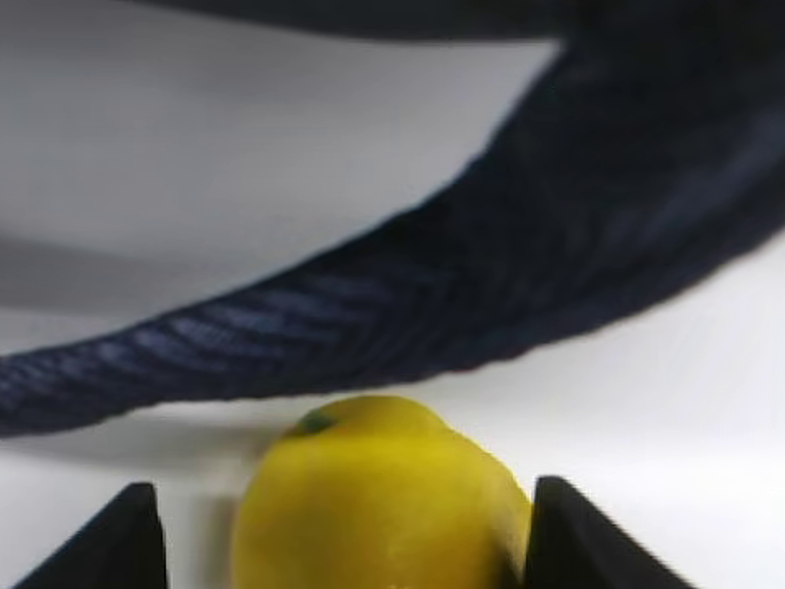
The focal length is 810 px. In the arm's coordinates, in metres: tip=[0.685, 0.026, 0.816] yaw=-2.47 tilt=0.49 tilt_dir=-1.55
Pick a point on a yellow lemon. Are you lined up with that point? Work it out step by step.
Yellow lemon: at (380, 581)
Going straight down, the gripper lands at: (343, 537)
Error right in the picture ≈ 0.002 m
Error up in the picture ≈ -0.004 m
Picture right, in the arm's axes = (cos(yaw), sin(yaw)) = (cos(-2.47), sin(-2.47)) = (-0.783, -0.622)
Picture up, in the arm's axes = (-sin(yaw), cos(yaw)) = (0.622, -0.783)
Move = error right × picture right + error up × picture up = 0.002 × (-0.783, -0.622) + (-0.004) × (0.622, -0.783) = (-0.004, 0.002) m
Goal = tip + move = (0.685, 0.026) + (-0.004, 0.002) = (0.681, 0.028) m
Distance to move = √((-0.004)² + 0.002²) = 0.004 m
Lined up (within 0.02 m)? 0.004 < 0.02, so yes
